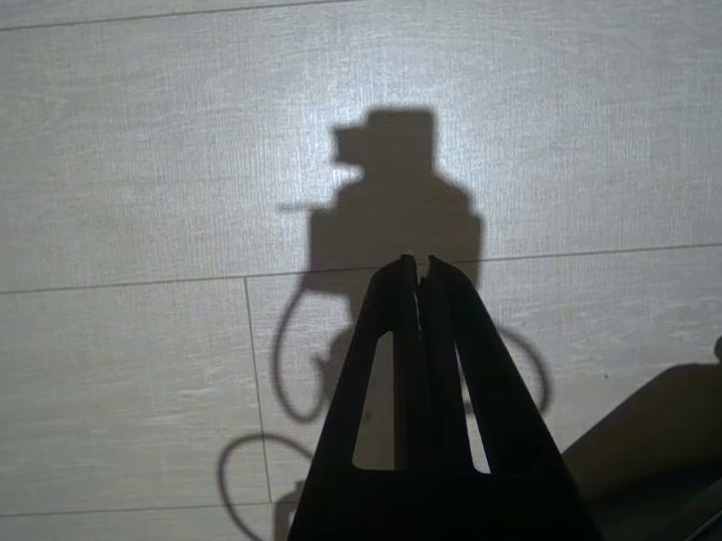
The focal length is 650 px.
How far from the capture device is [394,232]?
50.5 cm

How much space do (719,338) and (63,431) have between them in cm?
54.5

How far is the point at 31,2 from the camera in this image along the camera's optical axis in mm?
484

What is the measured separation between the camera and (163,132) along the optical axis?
497 mm

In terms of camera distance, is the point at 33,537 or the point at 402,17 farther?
the point at 33,537

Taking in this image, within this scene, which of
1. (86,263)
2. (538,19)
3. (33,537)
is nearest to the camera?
(538,19)

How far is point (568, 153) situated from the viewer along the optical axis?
49.4 cm

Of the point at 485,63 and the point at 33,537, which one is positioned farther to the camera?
the point at 33,537

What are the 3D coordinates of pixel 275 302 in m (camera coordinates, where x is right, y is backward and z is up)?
(-0.068, -0.515, -0.026)

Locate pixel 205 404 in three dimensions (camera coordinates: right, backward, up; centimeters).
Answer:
(-12.9, -53.0, -11.1)

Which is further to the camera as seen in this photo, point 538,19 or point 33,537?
point 33,537

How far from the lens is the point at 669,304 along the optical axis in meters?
0.510

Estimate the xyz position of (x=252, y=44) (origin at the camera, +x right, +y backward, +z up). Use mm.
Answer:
(-80, -485, 167)

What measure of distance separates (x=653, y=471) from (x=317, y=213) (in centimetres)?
35.2

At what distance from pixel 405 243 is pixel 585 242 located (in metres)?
0.140

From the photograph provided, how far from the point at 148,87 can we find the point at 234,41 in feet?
0.242

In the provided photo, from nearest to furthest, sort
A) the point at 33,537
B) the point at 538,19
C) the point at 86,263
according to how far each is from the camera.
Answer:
the point at 538,19 < the point at 86,263 < the point at 33,537

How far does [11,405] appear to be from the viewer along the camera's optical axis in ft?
1.756

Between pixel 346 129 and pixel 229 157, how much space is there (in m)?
0.092

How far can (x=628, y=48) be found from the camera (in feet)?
1.578

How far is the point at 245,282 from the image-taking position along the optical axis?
514 mm

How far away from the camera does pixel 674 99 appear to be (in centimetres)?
48.6

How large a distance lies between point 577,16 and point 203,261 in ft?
1.096
